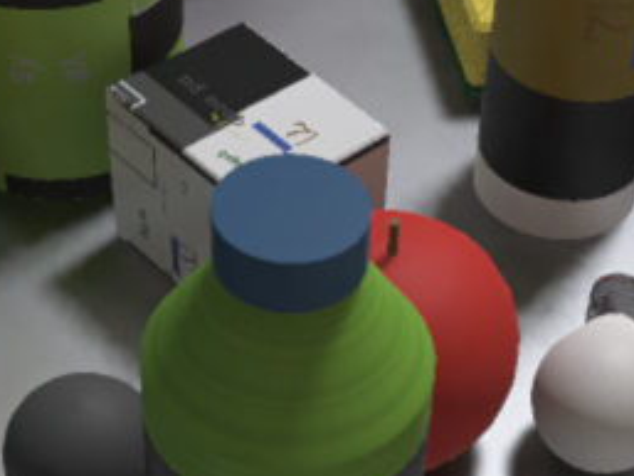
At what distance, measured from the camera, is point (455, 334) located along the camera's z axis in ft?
1.375

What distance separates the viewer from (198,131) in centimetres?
46.9

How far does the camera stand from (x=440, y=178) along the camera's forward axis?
0.541 meters

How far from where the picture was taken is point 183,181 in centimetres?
47.1

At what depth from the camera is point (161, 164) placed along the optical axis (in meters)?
0.477

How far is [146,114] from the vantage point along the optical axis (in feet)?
1.554

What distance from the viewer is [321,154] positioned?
0.465m
